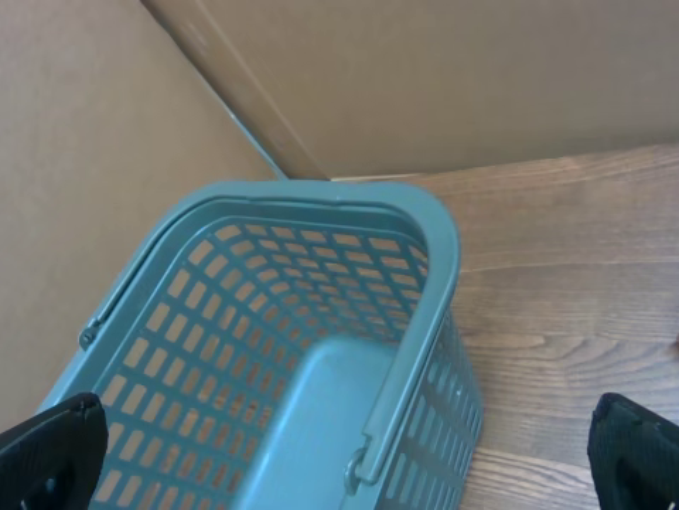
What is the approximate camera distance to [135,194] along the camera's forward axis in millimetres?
638

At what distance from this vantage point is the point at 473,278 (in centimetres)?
56.3

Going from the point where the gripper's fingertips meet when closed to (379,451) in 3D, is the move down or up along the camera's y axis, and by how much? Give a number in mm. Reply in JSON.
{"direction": "down", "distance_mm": 57}

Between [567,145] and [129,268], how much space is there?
0.546 m

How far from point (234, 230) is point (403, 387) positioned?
0.913 ft

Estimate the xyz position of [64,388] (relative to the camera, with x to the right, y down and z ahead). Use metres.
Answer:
(-0.227, 0.110, 0.375)

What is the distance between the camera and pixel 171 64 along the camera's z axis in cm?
69.9

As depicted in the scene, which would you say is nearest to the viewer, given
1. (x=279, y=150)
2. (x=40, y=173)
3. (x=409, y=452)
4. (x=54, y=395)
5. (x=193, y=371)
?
(x=409, y=452)

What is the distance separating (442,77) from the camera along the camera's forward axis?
58.5cm

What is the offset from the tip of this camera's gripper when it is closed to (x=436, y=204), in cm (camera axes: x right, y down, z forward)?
(6.0, -6.5, 18.6)

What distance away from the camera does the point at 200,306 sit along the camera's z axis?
46.6 cm

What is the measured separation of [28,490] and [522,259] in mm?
543

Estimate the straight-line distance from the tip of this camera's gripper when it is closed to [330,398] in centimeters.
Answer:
46.7

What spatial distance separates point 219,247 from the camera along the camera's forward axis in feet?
1.520

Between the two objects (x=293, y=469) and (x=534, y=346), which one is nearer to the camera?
(x=534, y=346)

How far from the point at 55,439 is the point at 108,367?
358 mm

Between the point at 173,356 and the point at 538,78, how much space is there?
50.9 centimetres

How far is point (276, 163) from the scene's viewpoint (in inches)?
34.25

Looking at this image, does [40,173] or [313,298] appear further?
[40,173]

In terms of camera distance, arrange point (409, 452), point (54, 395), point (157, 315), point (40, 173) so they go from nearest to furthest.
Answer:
point (409, 452) → point (54, 395) → point (157, 315) → point (40, 173)

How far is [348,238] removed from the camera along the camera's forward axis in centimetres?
37.0

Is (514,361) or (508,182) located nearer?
(514,361)

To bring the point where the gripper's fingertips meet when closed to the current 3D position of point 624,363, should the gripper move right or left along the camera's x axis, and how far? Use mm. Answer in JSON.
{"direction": "right", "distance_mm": 272}

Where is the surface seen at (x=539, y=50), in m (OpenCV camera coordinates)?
(0.223, -0.228, 0.511)

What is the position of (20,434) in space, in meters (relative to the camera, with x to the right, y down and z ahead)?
(-0.052, 0.029, 0.074)

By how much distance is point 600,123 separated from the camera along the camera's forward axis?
55.8cm

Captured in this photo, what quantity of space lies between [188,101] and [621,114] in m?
0.604
